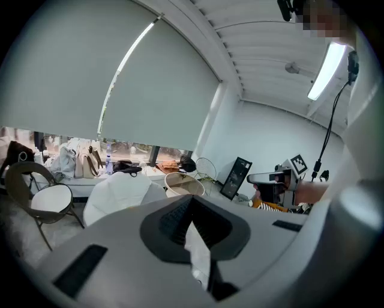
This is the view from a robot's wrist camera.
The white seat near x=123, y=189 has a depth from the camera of 0.73 m.
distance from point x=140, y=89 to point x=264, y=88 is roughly 2.68 m
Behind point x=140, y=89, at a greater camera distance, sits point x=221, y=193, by 1.36 m.
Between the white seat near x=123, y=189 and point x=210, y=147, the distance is 1.87 m.
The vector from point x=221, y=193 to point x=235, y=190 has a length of 0.38 m.
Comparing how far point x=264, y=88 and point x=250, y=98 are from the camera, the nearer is point x=264, y=88.
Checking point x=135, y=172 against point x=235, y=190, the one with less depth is point x=135, y=172.
